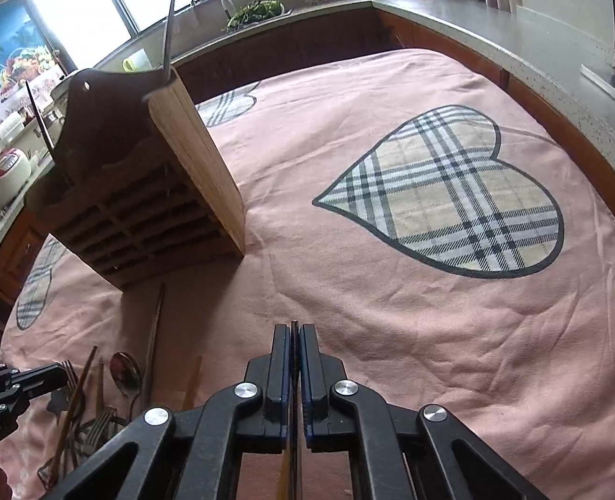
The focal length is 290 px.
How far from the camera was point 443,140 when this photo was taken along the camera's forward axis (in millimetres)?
234

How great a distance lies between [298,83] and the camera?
42.8cm

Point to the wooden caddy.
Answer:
(144, 218)

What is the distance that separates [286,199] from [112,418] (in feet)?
0.782

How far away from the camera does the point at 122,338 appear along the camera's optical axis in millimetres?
203

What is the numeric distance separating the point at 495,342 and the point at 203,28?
6.391 feet

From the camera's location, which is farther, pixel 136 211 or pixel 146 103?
pixel 136 211

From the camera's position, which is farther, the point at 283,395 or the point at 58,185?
the point at 58,185

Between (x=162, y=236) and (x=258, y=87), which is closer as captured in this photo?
(x=162, y=236)

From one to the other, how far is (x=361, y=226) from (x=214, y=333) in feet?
0.423

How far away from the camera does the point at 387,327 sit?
0.510ft

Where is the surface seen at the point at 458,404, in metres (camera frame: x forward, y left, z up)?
(0.116, -0.077, -0.076)

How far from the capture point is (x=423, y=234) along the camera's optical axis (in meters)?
0.187

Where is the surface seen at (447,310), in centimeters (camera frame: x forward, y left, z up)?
(15.0, -8.1, -3.4)

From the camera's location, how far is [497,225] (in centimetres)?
16.8

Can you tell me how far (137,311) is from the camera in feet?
0.710

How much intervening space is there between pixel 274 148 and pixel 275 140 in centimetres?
1.8

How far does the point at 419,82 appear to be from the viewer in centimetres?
32.5

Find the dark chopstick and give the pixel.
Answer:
(295, 359)
